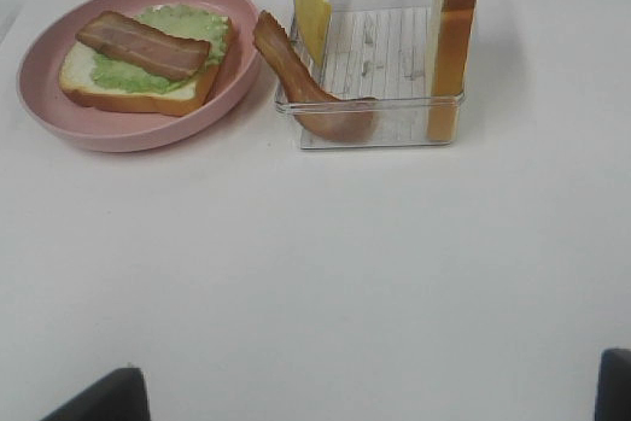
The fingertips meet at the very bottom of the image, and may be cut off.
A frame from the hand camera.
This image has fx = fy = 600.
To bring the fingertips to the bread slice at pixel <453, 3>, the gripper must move 58 mm to the right, 77 mm up and 280 mm forward.
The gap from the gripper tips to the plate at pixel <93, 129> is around 443 mm.
